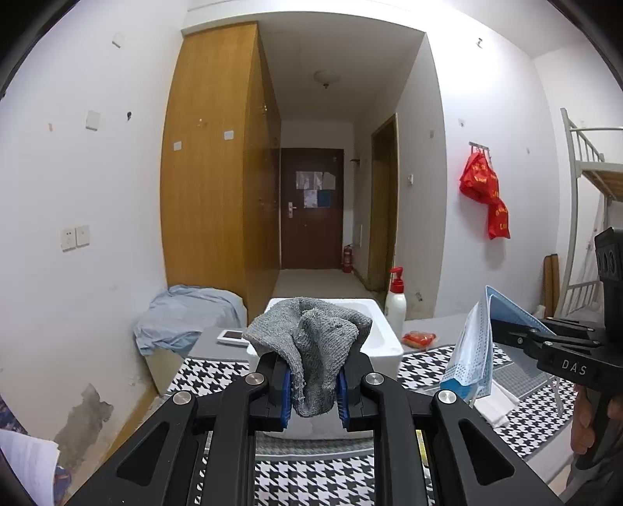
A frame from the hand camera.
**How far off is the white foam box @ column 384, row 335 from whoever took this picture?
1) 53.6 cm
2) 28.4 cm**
2

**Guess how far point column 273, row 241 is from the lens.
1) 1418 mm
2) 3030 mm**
2

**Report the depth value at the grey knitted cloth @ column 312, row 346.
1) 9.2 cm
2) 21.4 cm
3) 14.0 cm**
1

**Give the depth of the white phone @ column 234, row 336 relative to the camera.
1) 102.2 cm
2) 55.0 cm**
2

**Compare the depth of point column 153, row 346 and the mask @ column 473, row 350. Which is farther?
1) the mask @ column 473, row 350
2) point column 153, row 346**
2

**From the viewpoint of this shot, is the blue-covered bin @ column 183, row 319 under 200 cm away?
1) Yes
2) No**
1

